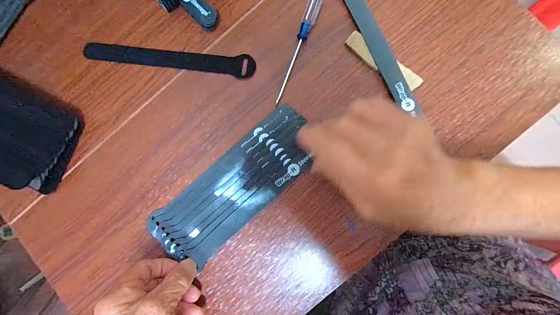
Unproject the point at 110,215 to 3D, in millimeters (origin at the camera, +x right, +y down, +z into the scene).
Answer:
(-193, 66, 268)

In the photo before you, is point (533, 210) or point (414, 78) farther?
point (414, 78)

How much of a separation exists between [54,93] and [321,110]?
31.3 cm

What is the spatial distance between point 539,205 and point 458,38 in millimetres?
180

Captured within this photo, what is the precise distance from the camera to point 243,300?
0.812 feet

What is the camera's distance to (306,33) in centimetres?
24.8

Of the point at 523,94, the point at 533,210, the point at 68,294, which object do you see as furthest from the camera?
the point at 68,294

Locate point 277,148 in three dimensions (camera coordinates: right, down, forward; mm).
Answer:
(-2, -9, 249)

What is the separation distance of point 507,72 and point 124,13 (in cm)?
42.0

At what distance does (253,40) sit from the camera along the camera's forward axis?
0.851 feet

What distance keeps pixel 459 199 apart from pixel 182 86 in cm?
27.7

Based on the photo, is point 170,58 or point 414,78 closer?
point 414,78

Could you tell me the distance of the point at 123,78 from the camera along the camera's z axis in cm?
26.8

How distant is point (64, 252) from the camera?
261 millimetres

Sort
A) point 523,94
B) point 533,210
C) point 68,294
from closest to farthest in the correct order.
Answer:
point 533,210
point 523,94
point 68,294

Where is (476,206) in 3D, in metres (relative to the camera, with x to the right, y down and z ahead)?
(0.131, 0.033, 0.158)

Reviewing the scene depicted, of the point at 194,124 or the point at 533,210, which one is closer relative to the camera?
the point at 533,210

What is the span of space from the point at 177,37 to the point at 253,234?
234mm

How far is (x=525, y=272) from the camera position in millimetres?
282

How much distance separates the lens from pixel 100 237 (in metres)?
0.265

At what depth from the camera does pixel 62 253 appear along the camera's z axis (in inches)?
10.25

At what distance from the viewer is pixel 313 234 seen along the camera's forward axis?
248 millimetres

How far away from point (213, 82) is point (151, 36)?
0.091 m
